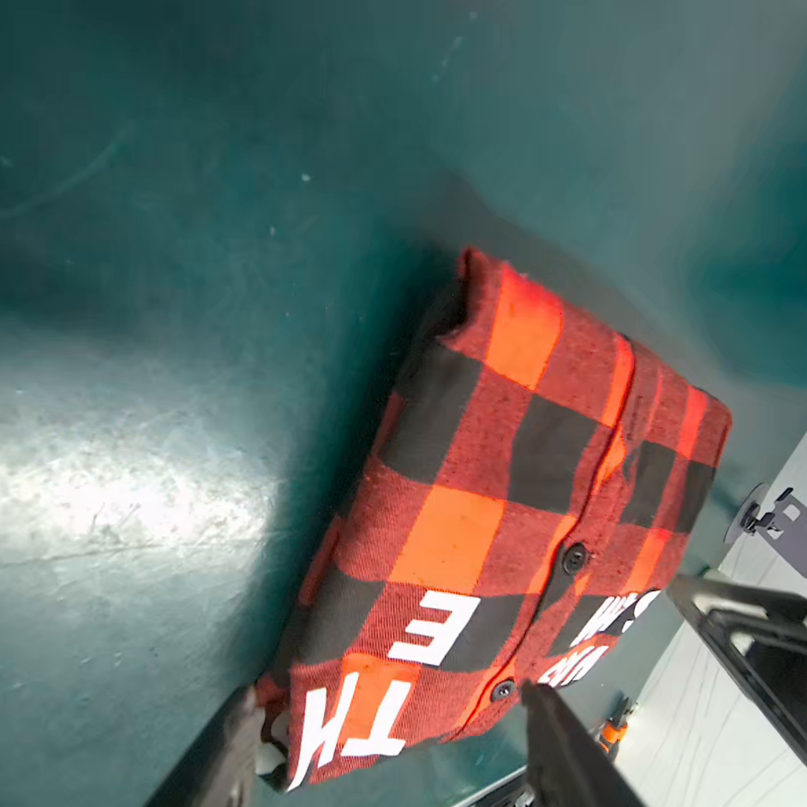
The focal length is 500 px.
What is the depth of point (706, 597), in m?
0.325
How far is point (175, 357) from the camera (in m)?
0.127
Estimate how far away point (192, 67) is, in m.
0.104
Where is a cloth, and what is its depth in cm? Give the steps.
Location: (505, 544)
Endpoints: (409, 747), (607, 327)
Size in the image = sqrt((607 - 409)^2 + (747 - 327)^2) = 464 px
Real size: about 18.0 cm
Depth = focal length * real size / size in the image = 500 * 18.0 / 464 = 19.4 cm
